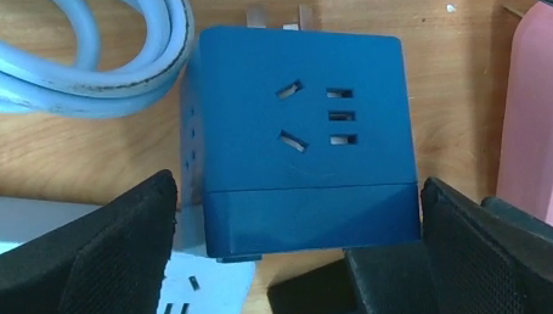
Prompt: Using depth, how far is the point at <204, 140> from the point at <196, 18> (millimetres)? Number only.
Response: 65

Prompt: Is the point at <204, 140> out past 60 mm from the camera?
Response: yes

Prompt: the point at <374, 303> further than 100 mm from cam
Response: yes

